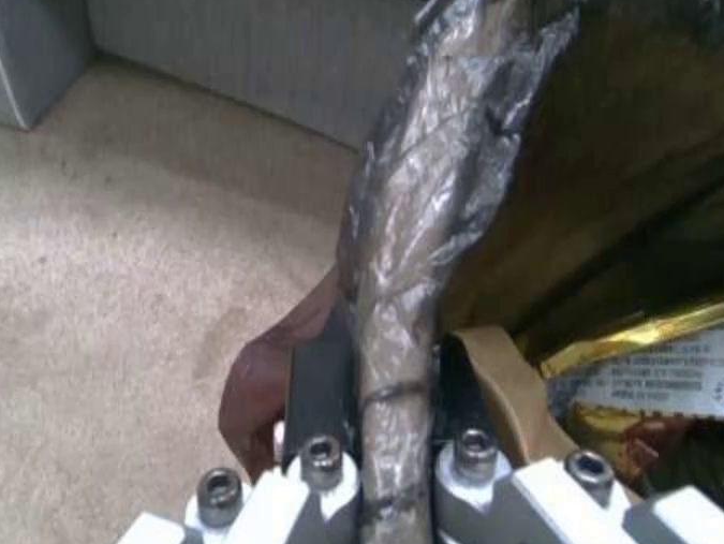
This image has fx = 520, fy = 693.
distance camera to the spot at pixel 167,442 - 0.43 m
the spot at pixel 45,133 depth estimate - 0.61 m
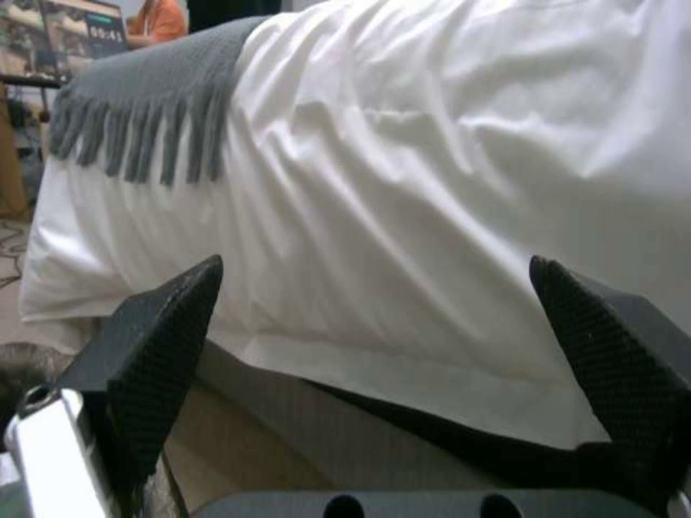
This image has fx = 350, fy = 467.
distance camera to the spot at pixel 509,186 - 0.26 m
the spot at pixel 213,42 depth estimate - 0.44 m
